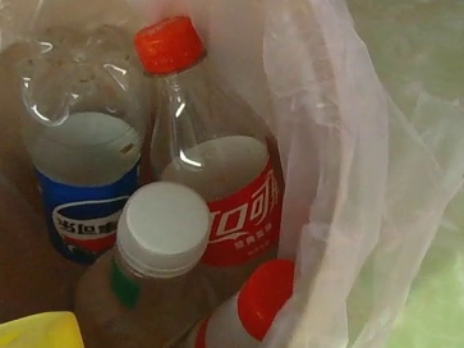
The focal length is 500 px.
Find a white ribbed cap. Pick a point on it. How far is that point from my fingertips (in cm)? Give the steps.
Where the fingertips would meet: at (300, 331), depth ≈ 9.3 cm
White ribbed cap: at (164, 225), depth ≈ 21.4 cm
Forward = object depth - fingertip depth = 21.4 - 9.3 = 12.1 cm
Right of the fingertips ≈ -5.6 cm
Down from the fingertips ≈ 0.2 cm
Distance = sqrt(forward^2 + right^2 + down^2) = sqrt(12.1^2 + (-5.6)^2 + 0.2^2) = 13.3 cm
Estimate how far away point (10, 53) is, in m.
0.238
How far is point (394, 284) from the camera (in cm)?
16.4
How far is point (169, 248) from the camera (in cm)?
21.2
